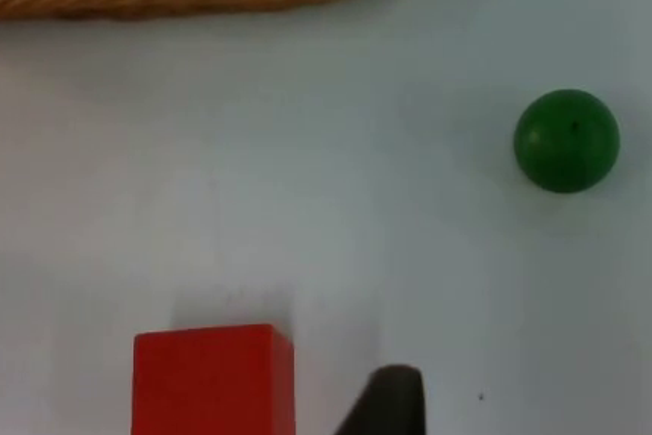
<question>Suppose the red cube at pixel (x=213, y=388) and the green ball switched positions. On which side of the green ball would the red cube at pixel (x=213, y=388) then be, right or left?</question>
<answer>Right.</answer>
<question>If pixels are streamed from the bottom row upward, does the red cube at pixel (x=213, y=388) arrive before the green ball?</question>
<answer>Yes.</answer>
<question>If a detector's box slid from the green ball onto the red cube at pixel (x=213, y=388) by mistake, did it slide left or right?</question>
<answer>Left.</answer>
